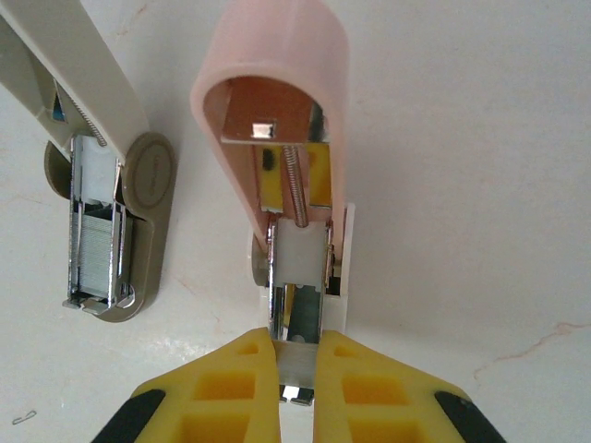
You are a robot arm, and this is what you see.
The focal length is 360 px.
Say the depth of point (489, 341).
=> It's about 11.1 centimeters away.
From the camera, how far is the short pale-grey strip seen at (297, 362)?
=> About 9.2 centimeters.
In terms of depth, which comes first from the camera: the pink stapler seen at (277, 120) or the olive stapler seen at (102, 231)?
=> The pink stapler.
